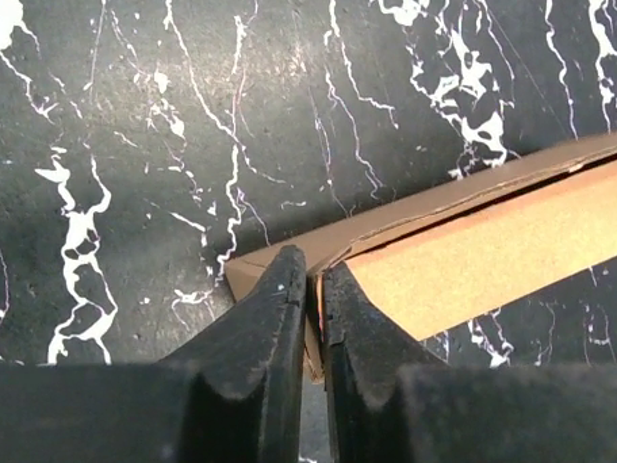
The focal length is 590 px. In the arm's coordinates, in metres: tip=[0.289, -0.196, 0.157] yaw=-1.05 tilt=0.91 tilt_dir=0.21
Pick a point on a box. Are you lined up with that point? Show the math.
Box: at (478, 240)
Going straight down, the gripper lands at: (208, 225)
Gap right in the image ≈ 0.056 m
Gap up in the image ≈ 0.004 m
Image right, in the arm's axes = (cos(yaw), sin(yaw)) = (cos(-1.05), sin(-1.05)) = (0.498, -0.867)
Image up, in the arm's axes = (-sin(yaw), cos(yaw)) = (0.867, 0.498)
Move = gap right × image right + gap up × image up = 0.056 × (0.498, -0.867) + 0.004 × (0.867, 0.498) = (0.031, -0.047) m
Target = tip + move = (0.289, -0.196) + (0.031, -0.047) = (0.320, -0.243) m
Length of the move = √(0.031² + (-0.047)²) = 0.056 m
Lined up (within 0.02 m)? 0.056 ≥ 0.02, so no
